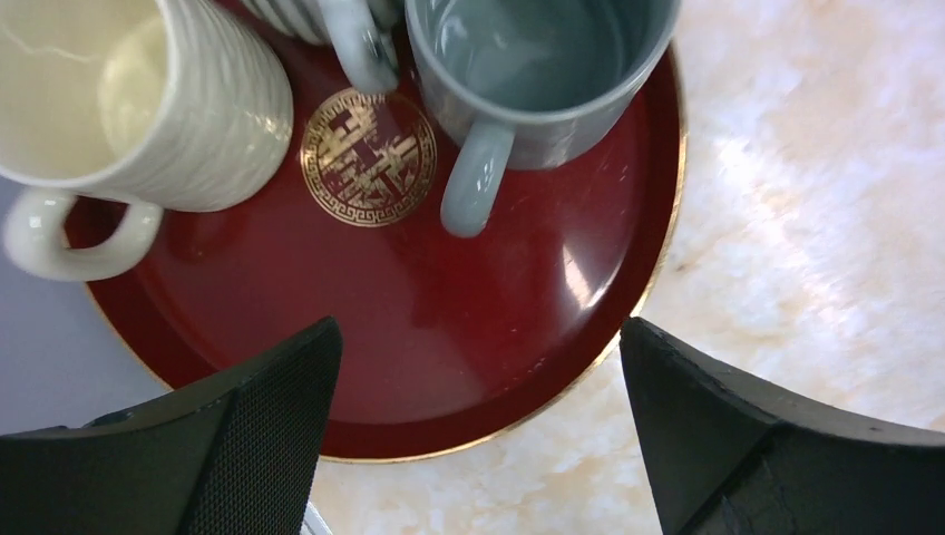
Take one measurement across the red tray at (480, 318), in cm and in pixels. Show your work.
True size: about 20.6 cm
Edge pixels: (358, 460), (407, 44)
Size in pixels = sqrt((407 - 358)^2 + (460 - 44)^2) = 419 px
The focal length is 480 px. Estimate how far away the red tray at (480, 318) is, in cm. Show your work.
Distance from the camera = focal length * true size / size in pixels = 480 * 20.6 / 419 = 23.6 cm
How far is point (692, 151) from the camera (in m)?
0.243
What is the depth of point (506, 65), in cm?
23.6
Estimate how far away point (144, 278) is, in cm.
25.4
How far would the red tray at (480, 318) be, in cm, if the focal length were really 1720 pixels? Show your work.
Distance from the camera = focal length * true size / size in pixels = 1720 * 20.6 / 419 = 84.6 cm
